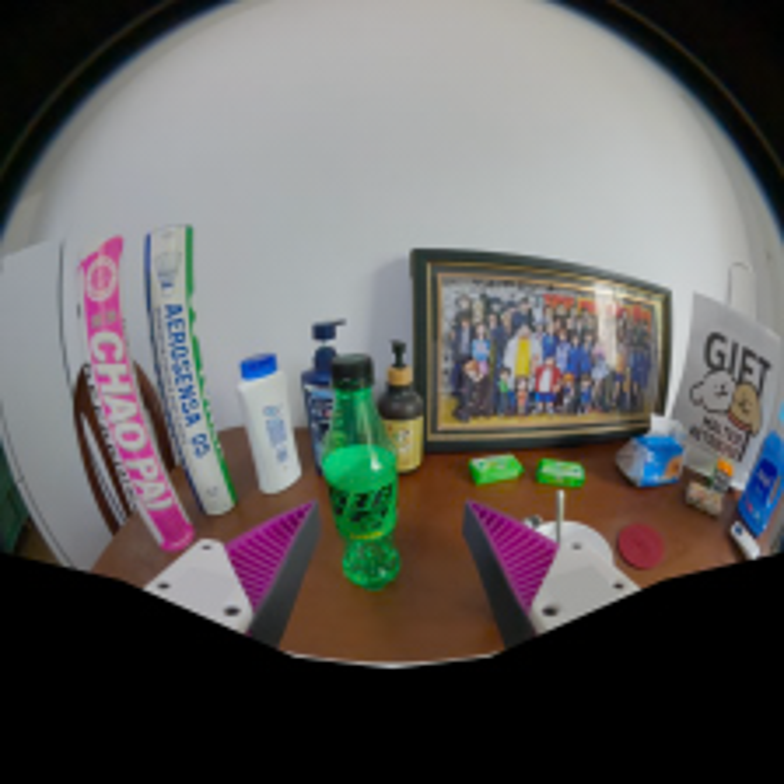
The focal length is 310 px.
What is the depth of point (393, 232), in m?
0.507
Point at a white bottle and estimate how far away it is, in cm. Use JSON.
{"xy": [271, 421], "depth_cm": 40.4}
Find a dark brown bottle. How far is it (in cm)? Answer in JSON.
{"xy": [400, 414], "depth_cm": 44.4}
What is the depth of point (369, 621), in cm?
24.3
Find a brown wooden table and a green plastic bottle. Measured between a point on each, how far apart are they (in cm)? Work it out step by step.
Brown wooden table: pixel (421, 603), depth ~ 26.3 cm
Green plastic bottle: pixel (362, 484), depth ~ 22.2 cm
Difference across the image ~ 16.2 cm
Depth difference = 26.3 - 22.2 = 4.1 cm
Straight-line distance = sqrt(difference across the image**2 + depth difference**2) = sqrt(16.2**2 + 4.1**2) = 16.7 cm
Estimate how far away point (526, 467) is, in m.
0.486
